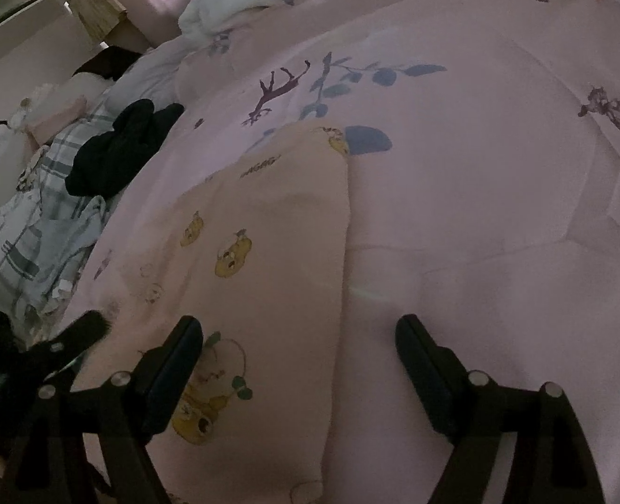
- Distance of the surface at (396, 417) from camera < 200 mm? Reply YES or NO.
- YES
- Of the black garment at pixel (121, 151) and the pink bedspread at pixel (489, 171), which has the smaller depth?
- That would be the pink bedspread.
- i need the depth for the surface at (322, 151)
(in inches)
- Estimated at 6.6 in.
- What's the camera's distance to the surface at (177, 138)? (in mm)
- Looks like 480 mm.
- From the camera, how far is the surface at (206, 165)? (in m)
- About 0.303 m.
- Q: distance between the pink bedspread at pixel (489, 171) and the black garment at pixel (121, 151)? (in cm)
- My estimate is 65.4 cm.
